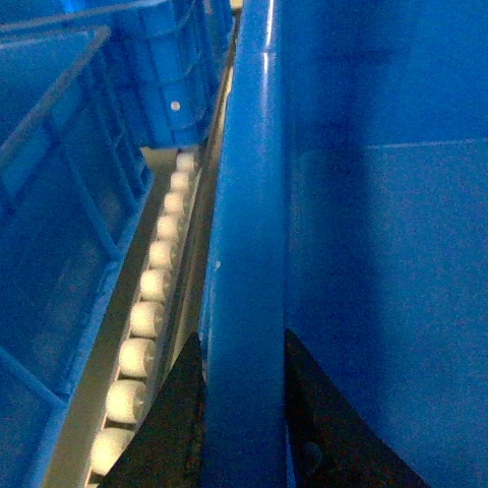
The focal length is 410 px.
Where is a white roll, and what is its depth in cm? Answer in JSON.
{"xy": [137, 351], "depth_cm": 33.5}
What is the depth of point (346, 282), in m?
0.254
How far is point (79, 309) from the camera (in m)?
0.335
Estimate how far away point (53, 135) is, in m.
0.295
